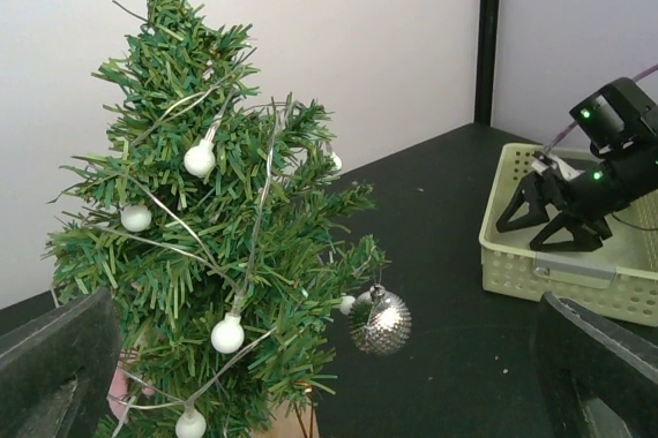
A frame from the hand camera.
**Seen from the reverse side of a transparent slide of this photo, which side of the white bead at 135,218 is the silver glitter ball on: right or left?**
Left.

**Which way do you tap the white bead at 135,218, left or right in this view, to close the gap between it and the silver glitter ball?**
Right.

